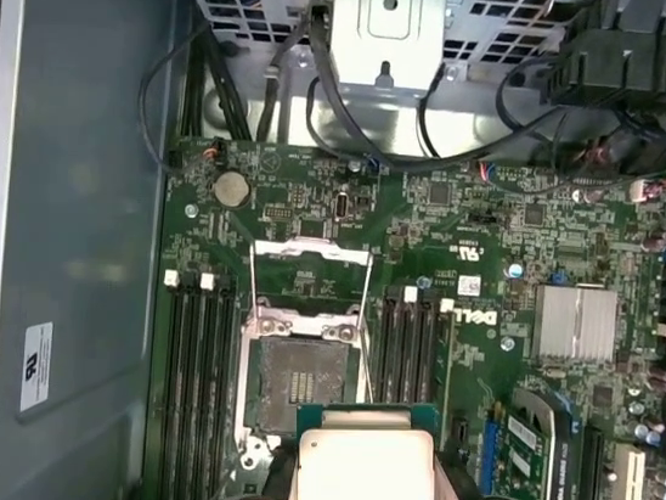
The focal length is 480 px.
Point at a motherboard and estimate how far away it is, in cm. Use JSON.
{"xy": [325, 280], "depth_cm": 28.9}
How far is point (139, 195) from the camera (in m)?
0.26
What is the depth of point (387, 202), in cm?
28.9
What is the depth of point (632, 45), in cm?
21.3
